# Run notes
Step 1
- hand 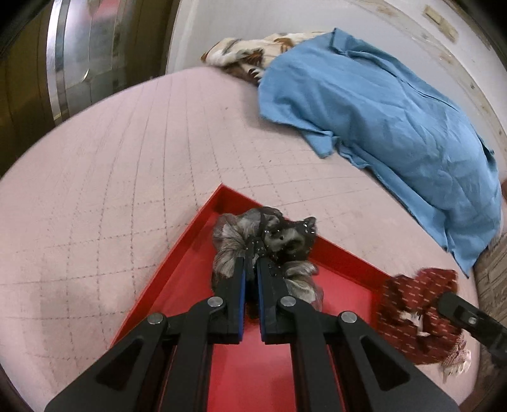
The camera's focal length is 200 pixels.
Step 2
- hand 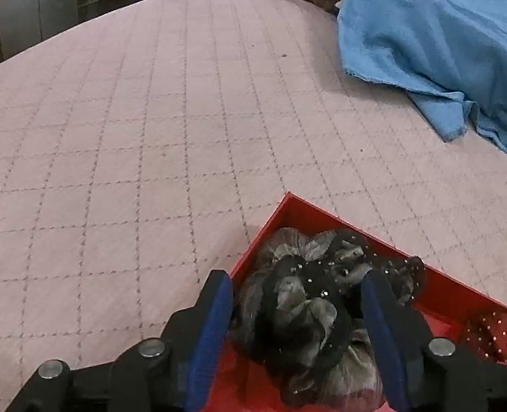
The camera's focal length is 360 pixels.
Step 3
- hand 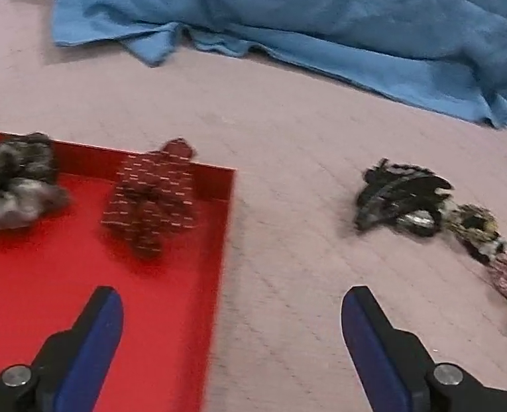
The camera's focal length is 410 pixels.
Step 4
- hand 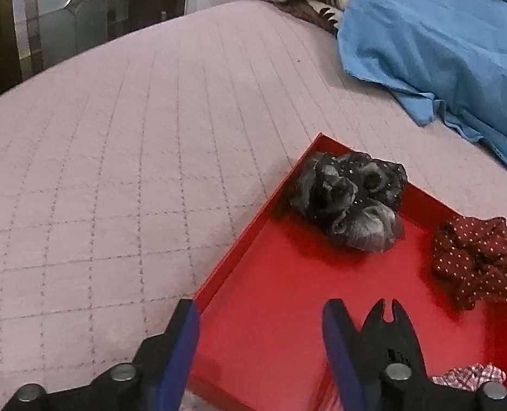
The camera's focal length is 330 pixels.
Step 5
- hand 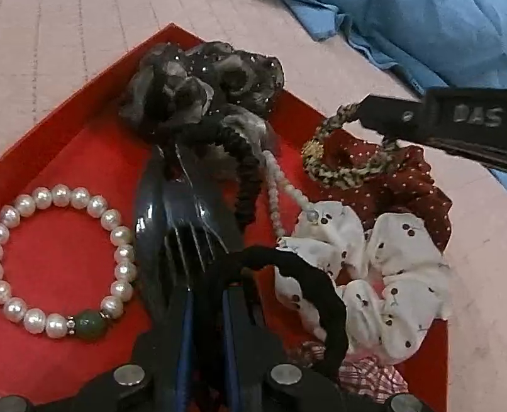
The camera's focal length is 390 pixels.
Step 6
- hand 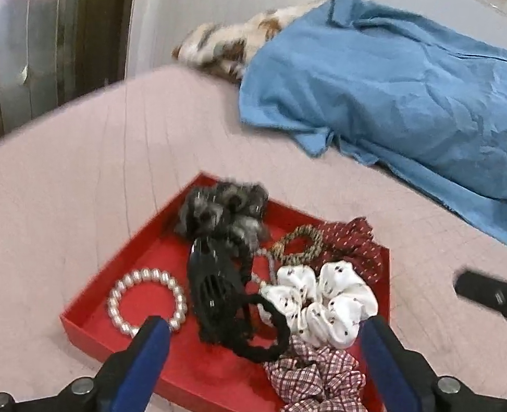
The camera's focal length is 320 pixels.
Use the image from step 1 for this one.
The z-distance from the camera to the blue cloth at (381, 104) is 13.7 inches.
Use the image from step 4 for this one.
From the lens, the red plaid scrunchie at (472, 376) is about 6.4 inches away.
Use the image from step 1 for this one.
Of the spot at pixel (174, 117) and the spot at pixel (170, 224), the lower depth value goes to the spot at pixel (170, 224).
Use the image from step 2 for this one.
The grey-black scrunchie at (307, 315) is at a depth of 5.5 inches.
